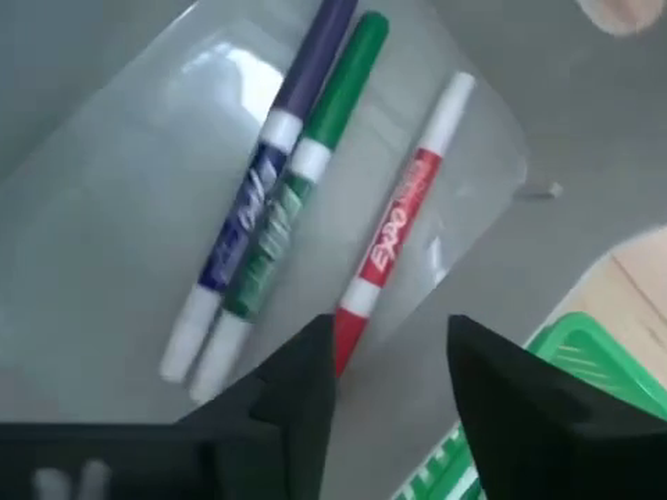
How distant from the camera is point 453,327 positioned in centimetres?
9.9

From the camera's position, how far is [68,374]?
0.457 ft

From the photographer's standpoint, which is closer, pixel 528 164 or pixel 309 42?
pixel 309 42

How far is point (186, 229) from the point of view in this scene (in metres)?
0.14

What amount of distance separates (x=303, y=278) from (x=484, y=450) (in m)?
0.08

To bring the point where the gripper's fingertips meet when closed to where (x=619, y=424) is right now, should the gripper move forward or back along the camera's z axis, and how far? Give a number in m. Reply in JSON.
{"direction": "back", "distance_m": 0.052}

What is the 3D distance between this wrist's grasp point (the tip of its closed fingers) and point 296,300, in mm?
52

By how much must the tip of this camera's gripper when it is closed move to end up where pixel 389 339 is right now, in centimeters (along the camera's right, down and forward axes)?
(0.6, 1.3, 5.3)

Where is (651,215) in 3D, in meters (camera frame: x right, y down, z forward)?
(0.079, -0.008, 0.109)

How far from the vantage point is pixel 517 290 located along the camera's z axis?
0.13 meters

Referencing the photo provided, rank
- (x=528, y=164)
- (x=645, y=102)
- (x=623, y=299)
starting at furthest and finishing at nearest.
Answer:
(x=623, y=299), (x=528, y=164), (x=645, y=102)

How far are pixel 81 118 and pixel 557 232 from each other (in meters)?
0.14

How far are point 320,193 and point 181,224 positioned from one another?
0.04 meters

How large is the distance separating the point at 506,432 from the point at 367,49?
0.394 ft

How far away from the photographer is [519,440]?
0.07 m

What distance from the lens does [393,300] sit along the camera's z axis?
0.16 meters

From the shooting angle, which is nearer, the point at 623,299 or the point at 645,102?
the point at 645,102

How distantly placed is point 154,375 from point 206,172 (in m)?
0.07

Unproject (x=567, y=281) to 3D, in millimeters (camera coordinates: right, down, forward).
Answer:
(62, 8, 117)

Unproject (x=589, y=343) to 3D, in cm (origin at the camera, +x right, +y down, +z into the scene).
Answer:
(7.1, 2.6, 12.2)

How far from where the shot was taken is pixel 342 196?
153 millimetres

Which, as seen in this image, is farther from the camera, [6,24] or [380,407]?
[380,407]

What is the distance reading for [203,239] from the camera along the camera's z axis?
14.4 cm

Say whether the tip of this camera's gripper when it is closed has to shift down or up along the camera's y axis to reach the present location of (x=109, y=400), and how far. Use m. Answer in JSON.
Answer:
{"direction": "down", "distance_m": 0.027}

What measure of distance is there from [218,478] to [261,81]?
12.9 centimetres

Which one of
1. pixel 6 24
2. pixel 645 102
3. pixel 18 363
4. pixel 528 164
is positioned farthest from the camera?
pixel 528 164

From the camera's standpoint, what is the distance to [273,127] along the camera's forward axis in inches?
5.58
